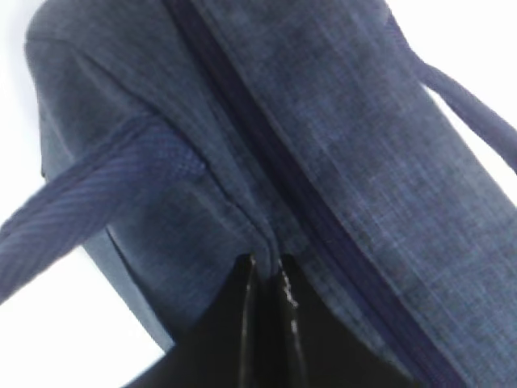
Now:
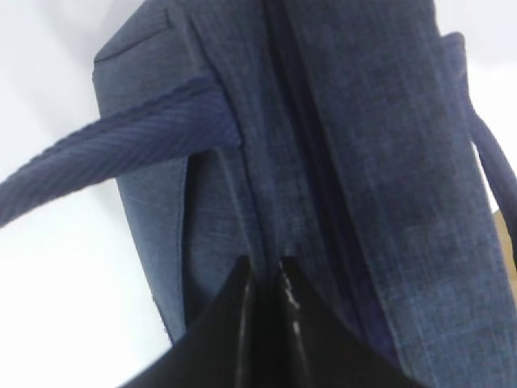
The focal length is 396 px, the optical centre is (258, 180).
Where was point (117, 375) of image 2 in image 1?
out of view
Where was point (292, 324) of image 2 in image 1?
on the gripper
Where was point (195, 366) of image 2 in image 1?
on the gripper
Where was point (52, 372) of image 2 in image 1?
out of view
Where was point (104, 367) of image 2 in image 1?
out of view
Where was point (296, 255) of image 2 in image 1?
moved
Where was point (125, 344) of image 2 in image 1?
out of view
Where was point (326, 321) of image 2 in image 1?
on the gripper
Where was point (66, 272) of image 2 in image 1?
out of view
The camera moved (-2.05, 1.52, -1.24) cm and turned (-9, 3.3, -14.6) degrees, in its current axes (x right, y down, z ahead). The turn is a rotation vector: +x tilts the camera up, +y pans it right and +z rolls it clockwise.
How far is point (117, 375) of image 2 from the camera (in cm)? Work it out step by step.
Same point in image 1: out of view, so can't triangulate
Depth ≈ 29.5 cm
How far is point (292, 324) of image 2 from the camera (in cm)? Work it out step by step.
Same point in image 1: it moves with the camera, so can't triangulate
Depth ≈ 8.1 cm
